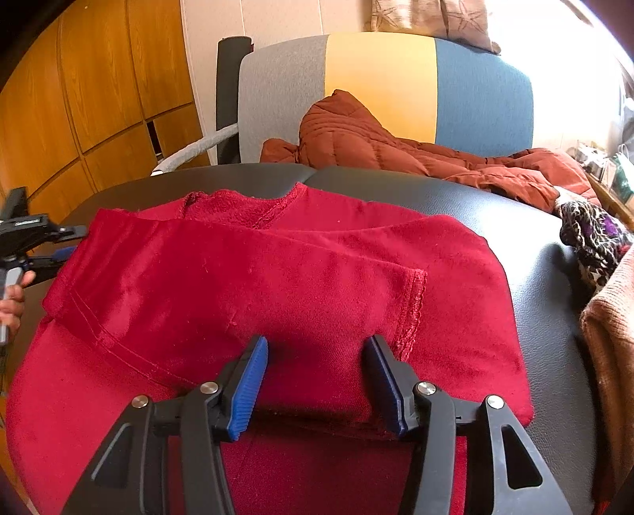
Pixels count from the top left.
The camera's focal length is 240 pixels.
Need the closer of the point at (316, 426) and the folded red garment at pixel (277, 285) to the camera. the point at (316, 426)
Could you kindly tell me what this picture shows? A gripper with two black jaws is held over a folded red garment on a dark surface, with a chair holding a rust-coloured puffy jacket behind it.
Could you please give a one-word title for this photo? Laundry
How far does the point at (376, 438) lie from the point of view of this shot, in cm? 8.9 cm
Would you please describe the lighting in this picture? Bright, brightest at upper right
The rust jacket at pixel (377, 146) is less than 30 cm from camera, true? no
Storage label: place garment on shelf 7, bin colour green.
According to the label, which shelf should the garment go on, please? Shelf 7
